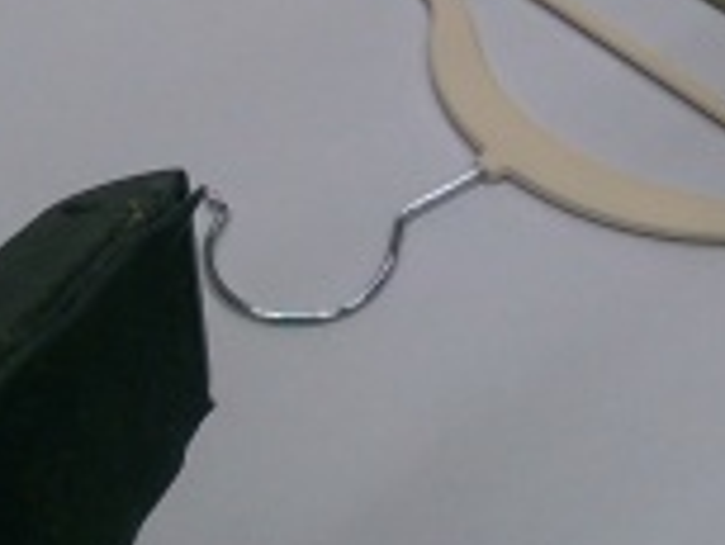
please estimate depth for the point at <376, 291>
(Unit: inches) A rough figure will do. Depth: 10 in.
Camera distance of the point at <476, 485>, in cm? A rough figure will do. Looks like 22 cm.
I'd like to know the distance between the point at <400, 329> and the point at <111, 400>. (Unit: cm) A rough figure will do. Straight line: 17 cm.
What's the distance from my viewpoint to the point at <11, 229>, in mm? About 273 mm from the camera.
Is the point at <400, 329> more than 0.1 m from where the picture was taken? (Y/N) Y.
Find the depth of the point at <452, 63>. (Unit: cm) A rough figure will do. Roughly 31 cm from the viewpoint.
